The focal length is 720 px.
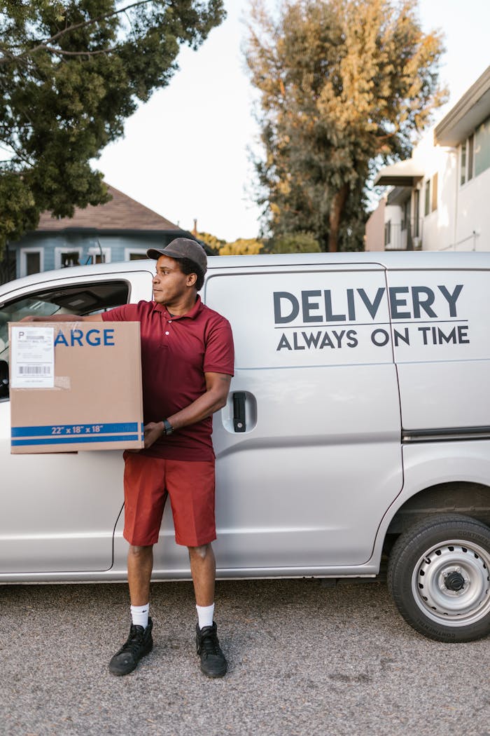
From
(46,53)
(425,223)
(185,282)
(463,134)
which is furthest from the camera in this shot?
(425,223)

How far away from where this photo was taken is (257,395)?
354 cm

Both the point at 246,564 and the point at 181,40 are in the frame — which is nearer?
the point at 246,564

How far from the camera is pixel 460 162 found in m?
20.6

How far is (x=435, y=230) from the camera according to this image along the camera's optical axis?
23750mm

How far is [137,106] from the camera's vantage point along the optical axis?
12984mm

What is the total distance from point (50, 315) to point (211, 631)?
1.69m

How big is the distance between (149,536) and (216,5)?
1181 centimetres

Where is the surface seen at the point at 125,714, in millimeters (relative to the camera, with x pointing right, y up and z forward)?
(-498, -1445, 2986)

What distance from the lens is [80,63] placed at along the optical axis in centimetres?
1150

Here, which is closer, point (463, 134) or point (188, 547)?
point (188, 547)

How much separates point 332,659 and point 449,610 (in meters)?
0.66

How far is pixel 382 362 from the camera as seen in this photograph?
3.58 metres

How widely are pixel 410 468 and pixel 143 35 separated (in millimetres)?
11066

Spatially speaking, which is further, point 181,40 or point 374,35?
point 374,35

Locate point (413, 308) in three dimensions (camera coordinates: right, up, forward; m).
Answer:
(0.86, 0.30, 3.66)

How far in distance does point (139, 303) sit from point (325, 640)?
197 centimetres

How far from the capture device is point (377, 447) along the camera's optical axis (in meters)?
3.57

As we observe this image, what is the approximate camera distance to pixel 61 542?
141 inches

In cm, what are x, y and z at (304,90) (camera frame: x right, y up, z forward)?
(240, 1113, 2869)

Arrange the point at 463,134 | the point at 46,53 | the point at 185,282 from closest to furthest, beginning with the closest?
the point at 185,282 → the point at 46,53 → the point at 463,134

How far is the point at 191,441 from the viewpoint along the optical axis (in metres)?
3.33

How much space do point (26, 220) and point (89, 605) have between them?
387 inches
